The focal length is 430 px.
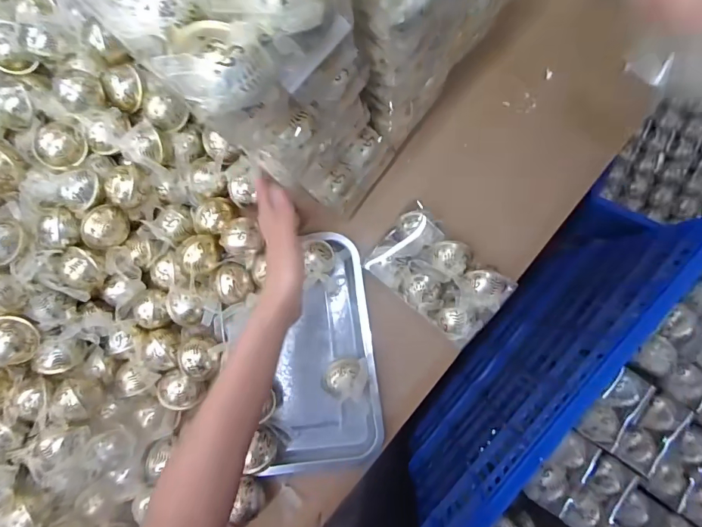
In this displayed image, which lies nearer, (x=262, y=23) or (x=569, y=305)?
(x=262, y=23)

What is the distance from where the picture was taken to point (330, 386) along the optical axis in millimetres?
551

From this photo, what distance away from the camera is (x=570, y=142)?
1.839 ft

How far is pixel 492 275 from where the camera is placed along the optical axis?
0.546 m

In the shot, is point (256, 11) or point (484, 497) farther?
point (484, 497)

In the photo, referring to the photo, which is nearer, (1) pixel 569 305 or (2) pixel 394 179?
(2) pixel 394 179

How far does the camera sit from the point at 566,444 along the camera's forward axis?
0.594 m

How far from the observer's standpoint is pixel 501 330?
106.1 centimetres

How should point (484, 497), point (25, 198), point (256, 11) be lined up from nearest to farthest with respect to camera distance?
point (256, 11), point (25, 198), point (484, 497)

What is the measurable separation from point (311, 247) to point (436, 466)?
1.810ft

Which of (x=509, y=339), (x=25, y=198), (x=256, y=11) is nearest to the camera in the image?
(x=256, y=11)

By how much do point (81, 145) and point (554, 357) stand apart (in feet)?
2.578

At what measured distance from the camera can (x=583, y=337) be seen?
0.690 m

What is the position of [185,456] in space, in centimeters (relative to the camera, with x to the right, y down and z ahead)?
(-13.6, 15.8, 35.4)

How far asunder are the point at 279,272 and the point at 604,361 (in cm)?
45.5

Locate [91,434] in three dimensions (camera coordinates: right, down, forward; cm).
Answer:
(-32.9, 21.6, 54.6)

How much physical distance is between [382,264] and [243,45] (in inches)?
13.74

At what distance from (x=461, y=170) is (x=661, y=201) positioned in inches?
26.70

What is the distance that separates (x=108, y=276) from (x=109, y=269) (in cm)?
2.0

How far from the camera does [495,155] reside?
61.2cm

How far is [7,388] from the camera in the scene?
0.541m

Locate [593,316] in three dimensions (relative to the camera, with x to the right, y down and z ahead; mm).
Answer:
(403, 89, 716)

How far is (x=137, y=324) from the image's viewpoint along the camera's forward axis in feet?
1.931
